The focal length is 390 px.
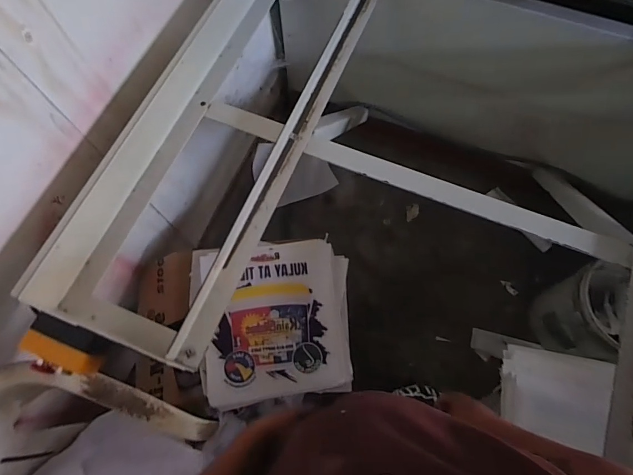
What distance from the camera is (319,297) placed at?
101.3 centimetres

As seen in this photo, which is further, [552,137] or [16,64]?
[552,137]

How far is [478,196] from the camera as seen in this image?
823 mm

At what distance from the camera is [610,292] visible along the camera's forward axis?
4.006 feet

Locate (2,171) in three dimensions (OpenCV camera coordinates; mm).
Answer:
(-533, -113, 657)

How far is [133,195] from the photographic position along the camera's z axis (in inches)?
31.37

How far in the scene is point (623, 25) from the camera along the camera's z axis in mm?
940

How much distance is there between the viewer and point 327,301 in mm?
1012

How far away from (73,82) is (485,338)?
1.395m

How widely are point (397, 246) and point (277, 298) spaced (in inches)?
26.49

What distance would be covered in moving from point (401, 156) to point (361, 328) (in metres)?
0.843

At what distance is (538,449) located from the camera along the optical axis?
48.8cm

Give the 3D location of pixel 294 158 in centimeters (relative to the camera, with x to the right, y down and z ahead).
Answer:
(-4.9, -17.1, 84.0)

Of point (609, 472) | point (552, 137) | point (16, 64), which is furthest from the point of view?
point (552, 137)

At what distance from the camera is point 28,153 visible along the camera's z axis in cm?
68.7

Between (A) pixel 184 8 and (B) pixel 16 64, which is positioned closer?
(B) pixel 16 64

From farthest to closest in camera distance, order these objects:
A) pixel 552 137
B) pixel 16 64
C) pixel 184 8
pixel 552 137
pixel 184 8
pixel 16 64

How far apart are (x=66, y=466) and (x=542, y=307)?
4.625 ft

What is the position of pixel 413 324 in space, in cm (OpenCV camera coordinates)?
(35.9, 32.2, 143.5)

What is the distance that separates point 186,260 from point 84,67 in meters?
0.524

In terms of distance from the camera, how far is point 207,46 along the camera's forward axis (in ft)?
2.882

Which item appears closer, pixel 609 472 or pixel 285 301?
pixel 609 472

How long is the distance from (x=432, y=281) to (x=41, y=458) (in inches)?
49.99
